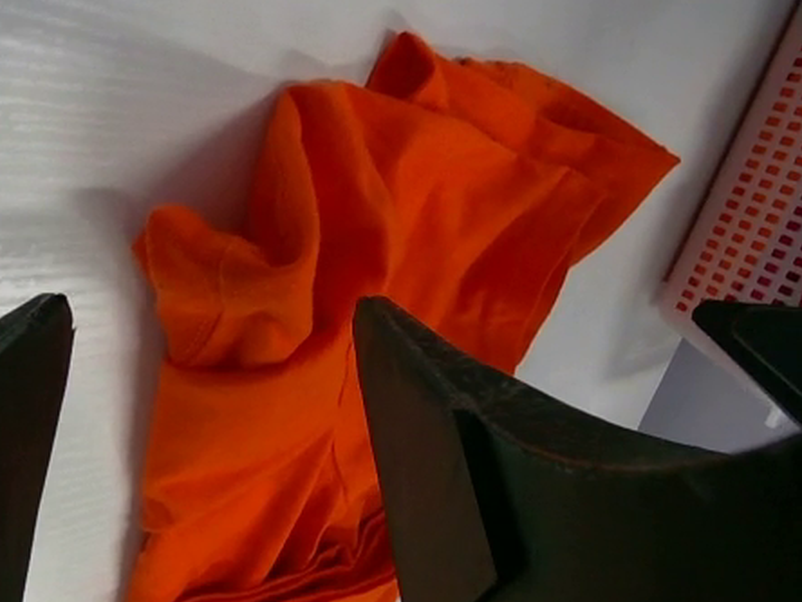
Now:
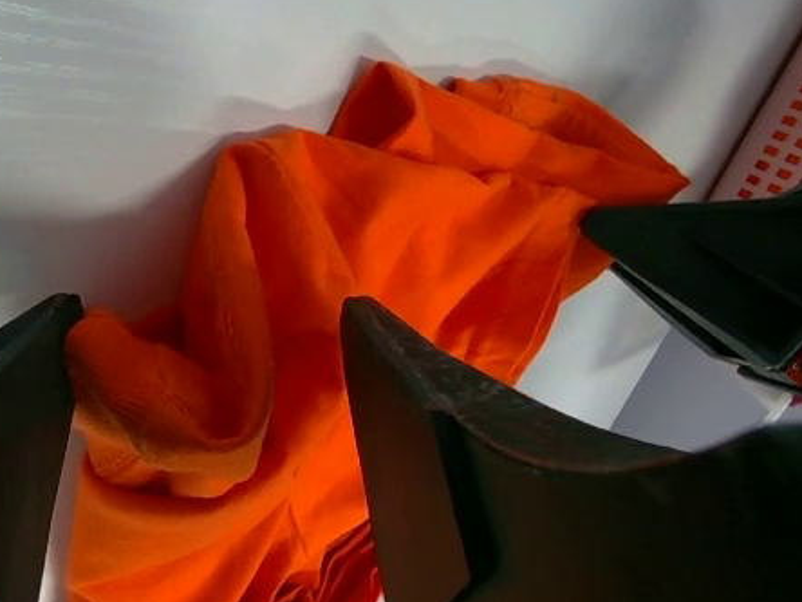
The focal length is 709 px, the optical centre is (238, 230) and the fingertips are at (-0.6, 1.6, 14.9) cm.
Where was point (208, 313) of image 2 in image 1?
[271, 220]
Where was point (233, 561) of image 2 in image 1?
[284, 492]
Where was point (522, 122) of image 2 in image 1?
[524, 99]
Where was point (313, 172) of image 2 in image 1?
[356, 119]
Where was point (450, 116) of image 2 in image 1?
[463, 85]
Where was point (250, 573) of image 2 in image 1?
[297, 510]
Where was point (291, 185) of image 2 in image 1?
[340, 119]
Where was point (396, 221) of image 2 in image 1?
[424, 167]
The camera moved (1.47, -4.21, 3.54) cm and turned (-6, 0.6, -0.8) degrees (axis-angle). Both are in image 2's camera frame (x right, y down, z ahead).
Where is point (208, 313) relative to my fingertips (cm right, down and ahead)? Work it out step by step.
Same point in image 1: (271, 220)
Lens distortion: small
With the camera's turn undone = (271, 220) rotated by (6, -0.6, 0.8) degrees = (264, 146)
Shift in y = 146 − 313 = -167 px
Pixels from centre = 146 − 230 = -84 px
Depth = (focal length × move down − pixels from centre × move ahead) ÷ shift = (709 × (-4.21) − (-84) × 3.54) ÷ (-167) = (-2984.89 − (-297.36)) ÷ (-167) = -2687.53 ÷ (-167) = 16.1 cm
Right of the camera = (x − centre x) × depth ÷ focal length = (208 − 238) × 16.1 ÷ 709 = -0.7 cm
Down from the camera = (y − centre y) × depth ÷ focal length = (313 − 230) × 16.1 ÷ 709 = 1.9 cm
Offset = (right, down, depth) − fingertips = (-0.7, 1.9, 16.1) − (-0.6, 1.6, 14.9) = (-0.1, 0.3, 1.2) cm
Between the fingers? yes
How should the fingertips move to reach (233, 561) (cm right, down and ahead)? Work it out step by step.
Same point in image 1: (284, 492)
Lens distortion: small
With the camera's turn undone = (284, 492) rotated by (6, -0.6, 0.8) degrees = (272, 411)
Shift in y = 411 − 561 = -150 px
Pixels from centre = 411 − 230 = 181 px
Depth = (focal length × move down − pixels from centre × move ahead) ÷ shift = (709 × (-4.21) − 181 × 3.54) ÷ (-150) = (-2984.89 − 640.74) ÷ (-150) = -3625.63 ÷ (-150) = 24.2 cm
Right of the camera = (x − centre x) × depth ÷ focal length = (233 − 238) × 24.2 ÷ 709 = -0.2 cm
Down from the camera = (y − centre y) × depth ÷ focal length = (561 − 230) × 24.2 ÷ 709 = 11.3 cm
Offset = (right, down, depth) − fingertips = (-0.2, 11.3, 24.2) − (-0.6, 1.6, 14.9) = (0.4, 9.7, 9.3) cm
Between the fingers? no
